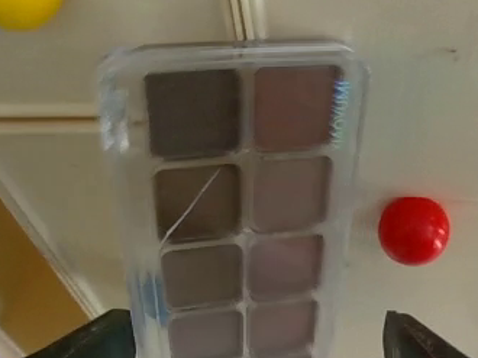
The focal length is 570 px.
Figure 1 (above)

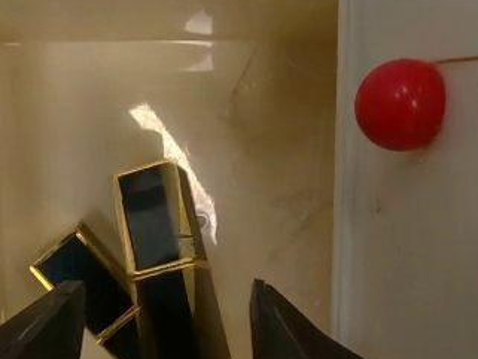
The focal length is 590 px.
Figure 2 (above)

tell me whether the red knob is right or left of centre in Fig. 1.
right

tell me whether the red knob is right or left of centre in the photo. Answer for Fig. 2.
right

